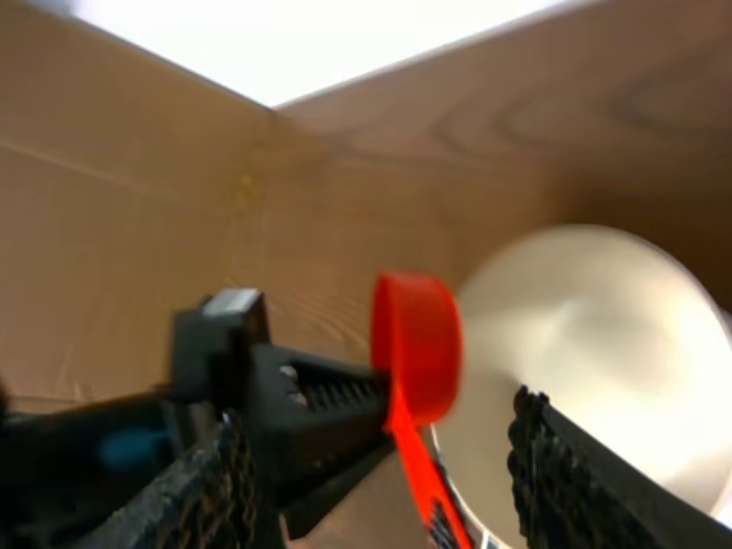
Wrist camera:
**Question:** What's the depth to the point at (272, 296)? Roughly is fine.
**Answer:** Its depth is about 75cm.

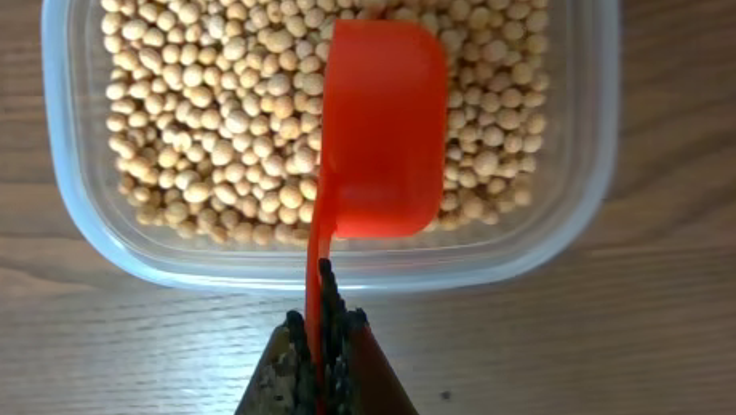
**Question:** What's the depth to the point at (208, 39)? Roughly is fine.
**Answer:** Its depth is about 16cm.

